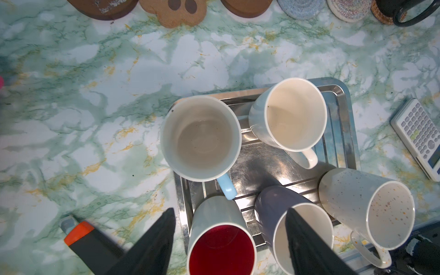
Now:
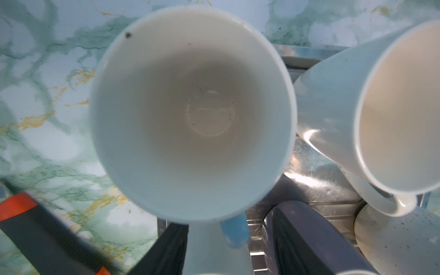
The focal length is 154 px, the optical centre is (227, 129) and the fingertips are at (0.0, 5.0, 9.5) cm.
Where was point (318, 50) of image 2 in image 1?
[260, 89]
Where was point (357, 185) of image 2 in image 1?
[297, 160]
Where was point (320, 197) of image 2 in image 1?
[289, 180]
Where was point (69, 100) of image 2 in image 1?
[115, 149]
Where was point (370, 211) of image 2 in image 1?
[322, 180]
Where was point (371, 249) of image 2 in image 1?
[328, 205]
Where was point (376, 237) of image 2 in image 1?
[328, 195]
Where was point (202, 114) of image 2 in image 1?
[200, 140]
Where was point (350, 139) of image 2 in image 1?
[268, 134]
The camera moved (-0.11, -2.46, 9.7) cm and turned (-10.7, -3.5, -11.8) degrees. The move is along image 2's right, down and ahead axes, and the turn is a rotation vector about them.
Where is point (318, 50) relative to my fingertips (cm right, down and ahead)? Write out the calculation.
Same point in image 1: (260, 89)
Lens distortion: small
Corrected for the turn = (260, 89) rotated by (10.7, 3.5, 11.8) degrees = (284, 65)
Parallax in x = 284 - 318 = -34 px
Pixels from centre = 284 - 227 = 57 px
Depth = (focal length * move right - pixels from centre * move ahead) / parallax = (154 * (-0.11) - 57 * 9.7) / (-34) = (-16.94 - 552.9) / (-34) = -569.84 / (-34) = 16.8 cm
Right of the camera: about 9.9 cm
Down from the camera: about -8.0 cm
Offset = (right, down, depth) - fingertips = (9.9, -8.0, 16.8) - (0.0, 5.0, 9.5) = (9.9, -13.0, 7.3) cm
Between the fingers? no
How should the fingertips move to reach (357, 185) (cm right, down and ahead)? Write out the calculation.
Same point in image 1: (297, 160)
Lens distortion: small
Corrected for the turn = (297, 160) rotated by (10.7, 3.5, 11.8) degrees = (301, 146)
Parallax in x = 301 - 357 = -56 px
Pixels from centre = 301 - 227 = 74 px
Depth = (focal length * move right - pixels from centre * move ahead) / parallax = (154 * (-0.11) - 74 * 9.7) / (-56) = (-16.94 - 717.8) / (-56) = -734.74 / (-56) = 13.1 cm
Right of the camera: about 11.1 cm
Down from the camera: about 4.5 cm
Offset = (right, down, depth) - fingertips = (11.1, 4.5, 13.1) - (0.0, 5.0, 9.5) = (11.1, -0.5, 3.6) cm
Between the fingers? no
